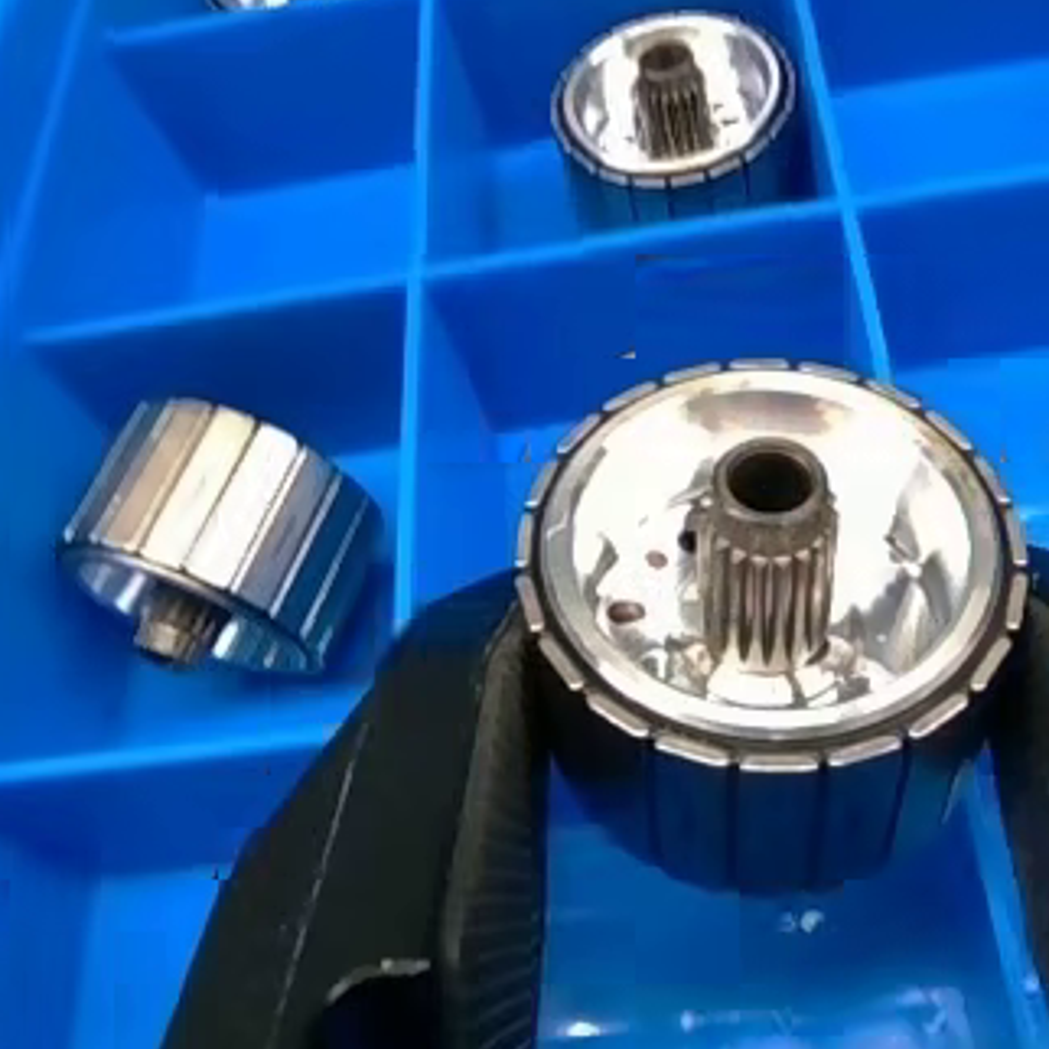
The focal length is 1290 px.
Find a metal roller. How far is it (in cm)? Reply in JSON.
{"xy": [776, 558], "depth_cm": 8.7}
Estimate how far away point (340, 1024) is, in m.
0.06
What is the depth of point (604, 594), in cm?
9.4
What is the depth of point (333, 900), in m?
0.07
